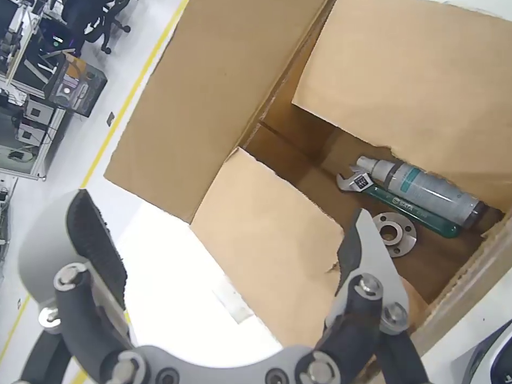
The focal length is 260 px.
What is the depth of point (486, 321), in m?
0.251
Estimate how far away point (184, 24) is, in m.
0.275
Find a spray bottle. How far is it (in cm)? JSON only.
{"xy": [420, 189], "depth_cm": 28.5}
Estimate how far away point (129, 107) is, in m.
2.164
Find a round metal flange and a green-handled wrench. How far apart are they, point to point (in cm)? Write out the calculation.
Round metal flange: pixel (394, 233), depth ≈ 31.4 cm
Green-handled wrench: pixel (428, 221), depth ≈ 28.7 cm
Gap in the image plane ≈ 2.8 cm
Depth gap = 31.4 - 28.7 = 2.7 cm
Total distance = sqrt(gap in the image plane^2 + depth gap^2) = sqrt(2.8^2 + 2.7^2) = 3.9 cm
